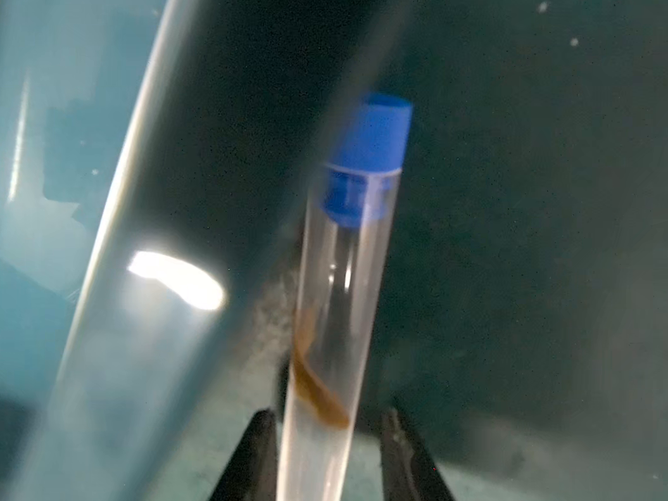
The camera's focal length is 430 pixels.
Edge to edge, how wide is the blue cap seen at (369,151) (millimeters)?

11 mm

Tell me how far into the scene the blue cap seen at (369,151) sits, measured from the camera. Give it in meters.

0.074 m

